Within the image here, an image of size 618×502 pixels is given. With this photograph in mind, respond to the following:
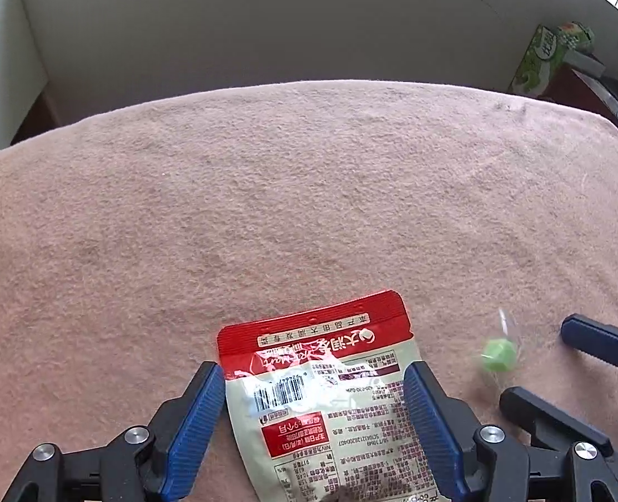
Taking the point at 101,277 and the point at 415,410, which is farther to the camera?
the point at 101,277

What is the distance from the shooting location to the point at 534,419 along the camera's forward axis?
100 mm

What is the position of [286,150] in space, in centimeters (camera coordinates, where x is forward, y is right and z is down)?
(18.8, -1.3, -5.7)

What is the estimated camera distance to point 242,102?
0.21 metres

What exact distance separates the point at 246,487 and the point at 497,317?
133 mm

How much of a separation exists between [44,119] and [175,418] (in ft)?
2.58

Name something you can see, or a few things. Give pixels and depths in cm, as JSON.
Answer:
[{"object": "pink tablecloth", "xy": [299, 198], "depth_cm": 17.0}, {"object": "green carton", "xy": [543, 56], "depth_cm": 59.5}, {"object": "candy", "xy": [498, 354], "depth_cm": 12.6}]

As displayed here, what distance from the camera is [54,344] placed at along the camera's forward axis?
119 millimetres

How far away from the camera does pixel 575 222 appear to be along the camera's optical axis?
0.605 feet

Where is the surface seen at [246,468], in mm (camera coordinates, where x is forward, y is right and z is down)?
(102, -23, 77)

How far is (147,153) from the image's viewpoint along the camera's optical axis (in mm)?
181

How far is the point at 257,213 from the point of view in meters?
0.16

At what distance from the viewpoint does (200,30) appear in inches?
20.67

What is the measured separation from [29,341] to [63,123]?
0.72m

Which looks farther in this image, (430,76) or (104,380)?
(430,76)

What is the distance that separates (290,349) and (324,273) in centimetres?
3.8

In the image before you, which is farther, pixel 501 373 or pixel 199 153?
pixel 199 153

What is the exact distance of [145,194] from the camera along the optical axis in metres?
0.17
